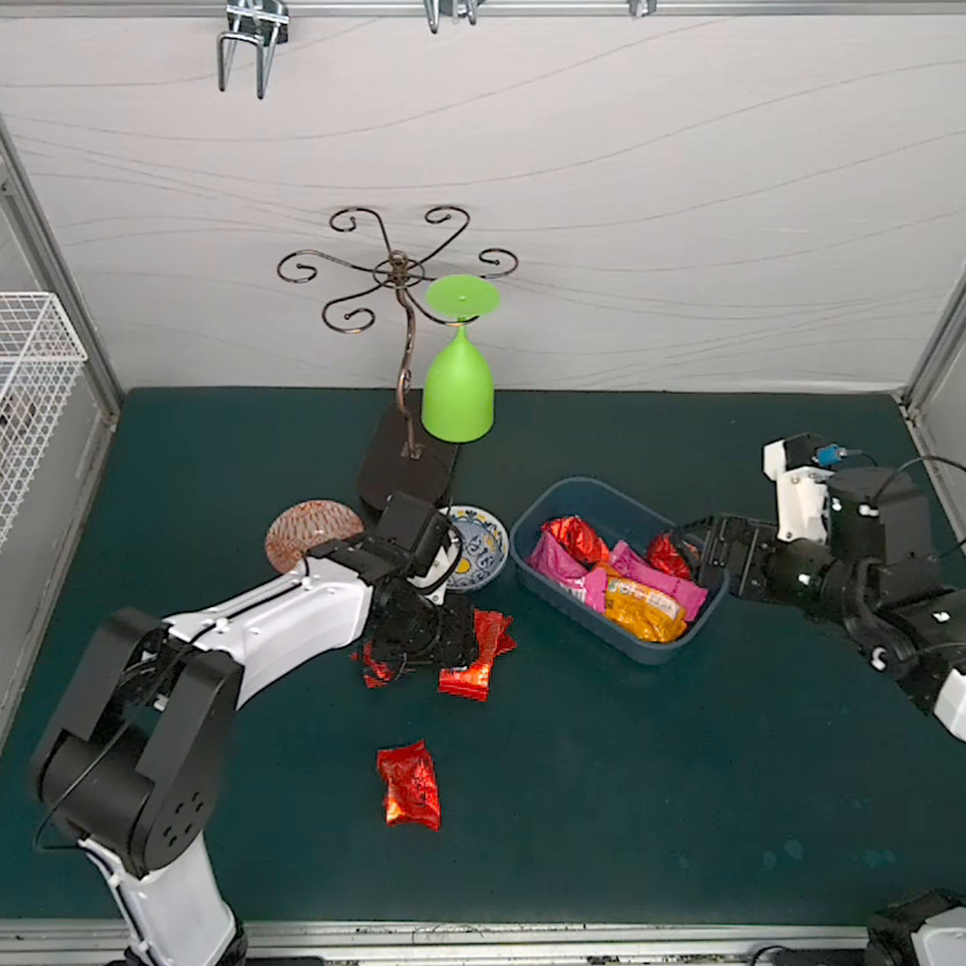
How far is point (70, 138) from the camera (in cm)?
95.6
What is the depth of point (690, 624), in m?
0.945
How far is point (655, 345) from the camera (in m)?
1.199
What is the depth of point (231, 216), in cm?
104.3
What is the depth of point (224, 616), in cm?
55.6
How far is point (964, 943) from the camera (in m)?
0.608
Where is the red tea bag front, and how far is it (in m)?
(410, 791), 0.854 m
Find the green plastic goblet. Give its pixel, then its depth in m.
(458, 387), 0.919 m
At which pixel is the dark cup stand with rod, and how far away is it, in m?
(408, 468), 1.140 m
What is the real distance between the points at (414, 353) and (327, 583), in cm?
44.7
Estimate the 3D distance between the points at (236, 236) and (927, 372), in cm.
97.1
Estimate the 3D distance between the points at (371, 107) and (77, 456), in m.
0.648
